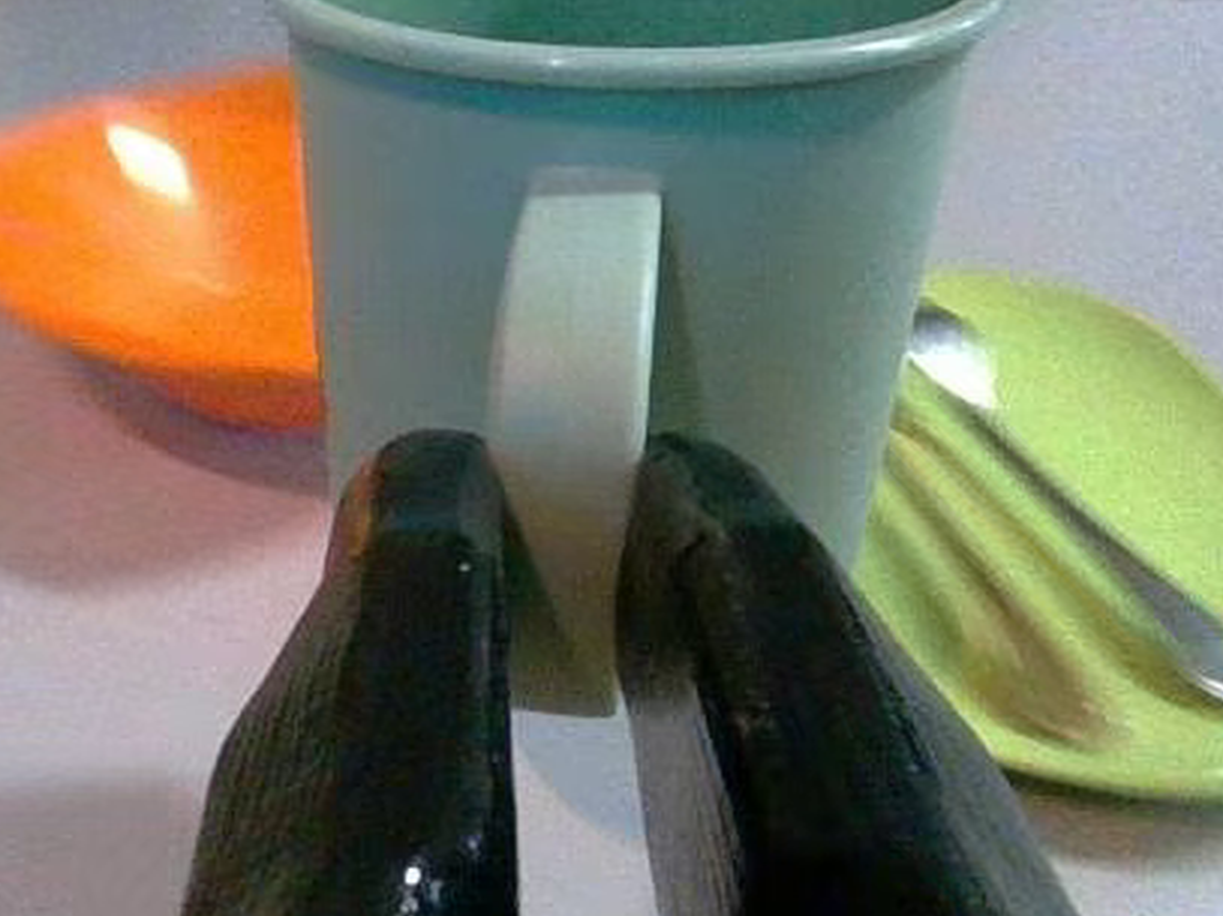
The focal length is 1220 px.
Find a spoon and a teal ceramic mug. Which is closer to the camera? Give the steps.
Spoon: at (1209, 650), depth ≈ 26.7 cm
Teal ceramic mug: at (701, 94), depth ≈ 10.7 cm
Comparison: 10.7 < 26.7
Answer: teal ceramic mug
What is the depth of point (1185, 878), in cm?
23.0
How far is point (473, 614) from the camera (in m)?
0.069
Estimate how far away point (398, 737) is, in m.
0.062
